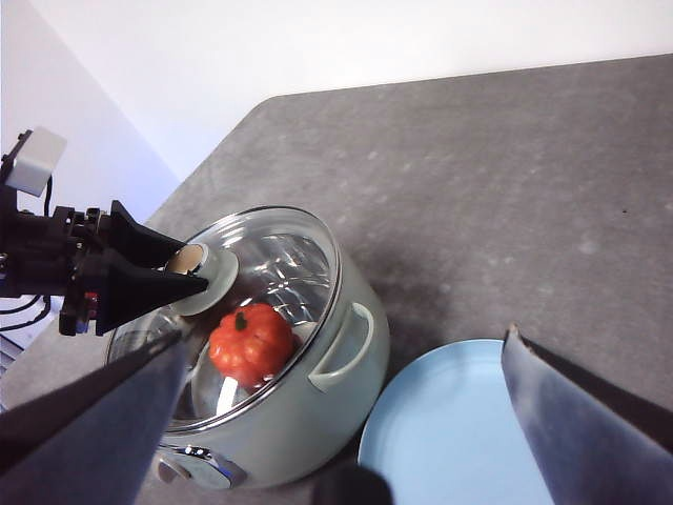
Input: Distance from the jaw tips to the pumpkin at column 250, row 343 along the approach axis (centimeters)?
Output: approximately 26 centimetres
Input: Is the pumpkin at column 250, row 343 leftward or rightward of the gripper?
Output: left
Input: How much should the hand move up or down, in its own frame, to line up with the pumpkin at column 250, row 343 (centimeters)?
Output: down 16 centimetres
